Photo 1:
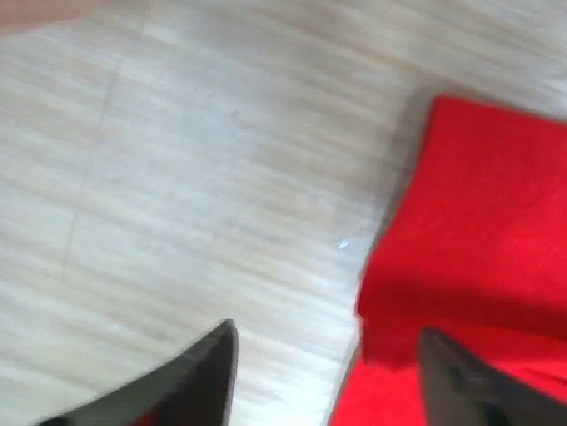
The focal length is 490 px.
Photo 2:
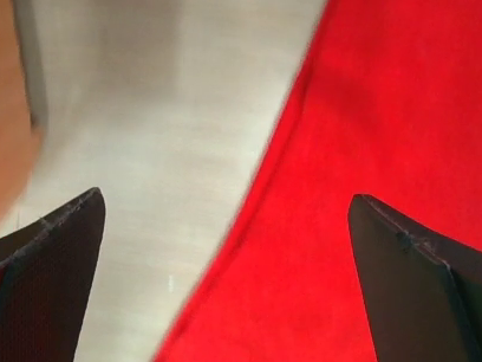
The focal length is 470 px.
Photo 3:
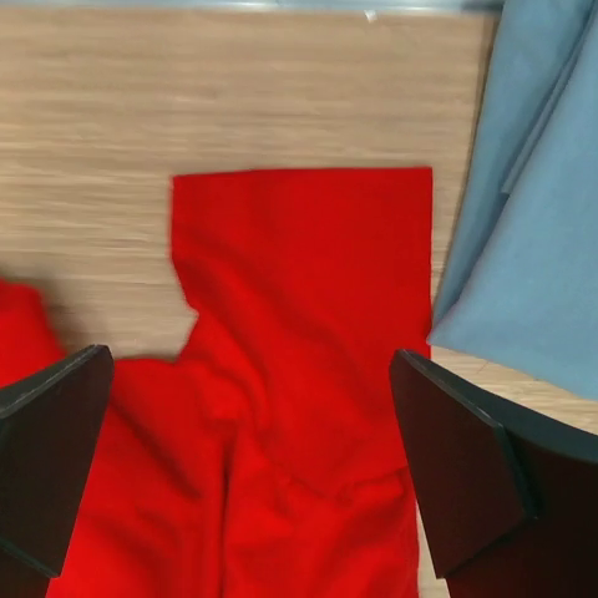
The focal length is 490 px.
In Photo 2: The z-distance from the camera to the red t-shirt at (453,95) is 23.7 centimetres.
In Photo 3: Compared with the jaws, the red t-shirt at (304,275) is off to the right.
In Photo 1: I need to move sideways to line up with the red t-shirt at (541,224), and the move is 7.9 centimetres right.
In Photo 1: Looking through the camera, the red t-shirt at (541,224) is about 18.6 centimetres away.
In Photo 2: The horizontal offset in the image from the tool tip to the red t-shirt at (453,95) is 11.3 centimetres right.
